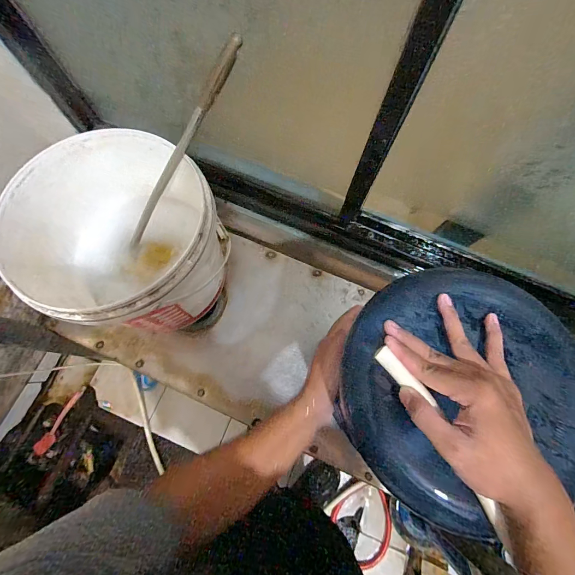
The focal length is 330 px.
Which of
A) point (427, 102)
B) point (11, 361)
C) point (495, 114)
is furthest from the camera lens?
point (11, 361)

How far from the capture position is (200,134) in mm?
660

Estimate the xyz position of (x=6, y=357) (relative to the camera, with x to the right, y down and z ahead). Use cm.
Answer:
(-90.1, 21.6, 111.2)

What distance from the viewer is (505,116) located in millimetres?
722

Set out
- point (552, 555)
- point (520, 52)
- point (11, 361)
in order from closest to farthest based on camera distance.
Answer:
point (552, 555)
point (520, 52)
point (11, 361)

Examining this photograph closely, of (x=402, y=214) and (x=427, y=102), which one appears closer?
(x=427, y=102)

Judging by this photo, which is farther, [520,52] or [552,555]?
[520,52]

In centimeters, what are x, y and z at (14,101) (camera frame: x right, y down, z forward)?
(-74.5, -51.2, 85.8)

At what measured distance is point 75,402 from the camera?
137.4 cm

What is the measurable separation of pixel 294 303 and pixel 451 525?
494 millimetres

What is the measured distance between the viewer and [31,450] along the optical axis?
4.650 ft

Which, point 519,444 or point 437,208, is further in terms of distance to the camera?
point 437,208

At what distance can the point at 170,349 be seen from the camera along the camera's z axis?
0.740 metres

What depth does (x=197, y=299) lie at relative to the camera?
0.697 m

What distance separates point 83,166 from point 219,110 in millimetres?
277

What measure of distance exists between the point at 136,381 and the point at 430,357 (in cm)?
129.9

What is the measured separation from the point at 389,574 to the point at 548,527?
1.252 m

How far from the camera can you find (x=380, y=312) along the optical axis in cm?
39.8

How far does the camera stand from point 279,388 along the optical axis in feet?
2.400

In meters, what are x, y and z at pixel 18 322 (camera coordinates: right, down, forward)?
(-0.862, 0.104, 1.094)

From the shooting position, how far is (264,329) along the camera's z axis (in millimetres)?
774

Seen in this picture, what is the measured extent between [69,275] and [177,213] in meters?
0.236

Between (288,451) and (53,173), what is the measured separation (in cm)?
56.4
